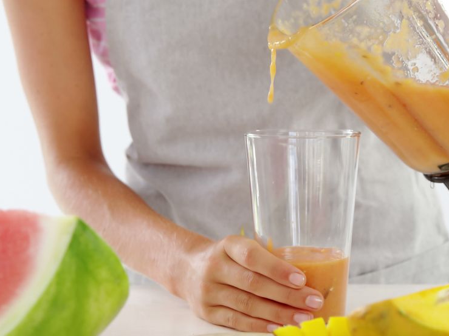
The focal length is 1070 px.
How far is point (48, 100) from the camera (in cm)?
108.1
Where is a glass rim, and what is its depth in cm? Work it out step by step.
Position in the image: (303, 134)
Opposite edges: (244, 134), (359, 134)
Apparent size = 359 − 244 = 115 px
Real size ≈ 8.7 cm
Depth = focal length × real size / apparent size = 1070 × 8.7 / 115 = 80.9 cm
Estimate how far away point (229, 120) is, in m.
1.092
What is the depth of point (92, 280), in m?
0.686
